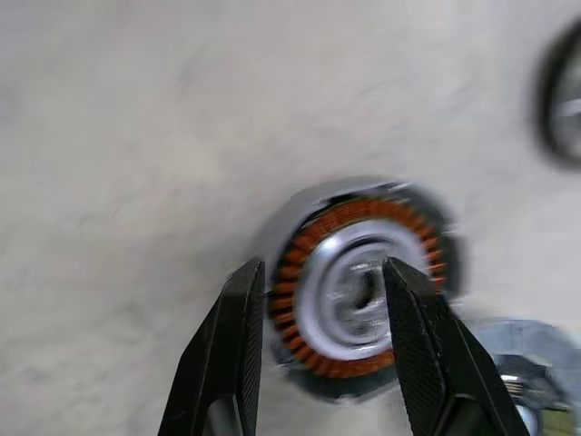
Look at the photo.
Prompt: From where this photo was taken, how far away is the spot at pixel (x=65, y=172)?
Response: 9.3 centimetres

Prompt: Which is further off, the spot at pixel (x=480, y=347) or the spot at pixel (x=373, y=122)?
Response: the spot at pixel (x=373, y=122)

Prompt: Distance of the spot at pixel (x=308, y=168) from the lens?
Response: 11.3 centimetres

Prompt: From this vantage point, how far off is the spot at pixel (x=448, y=104)?
Response: 12.6 centimetres

Prompt: Report the depth value at the spot at pixel (x=106, y=402).
Response: 10.4 centimetres

Prompt: Tell me how far it is between the spot at pixel (x=448, y=104) and the spot at pixel (x=106, y=402).
Response: 14.7 centimetres

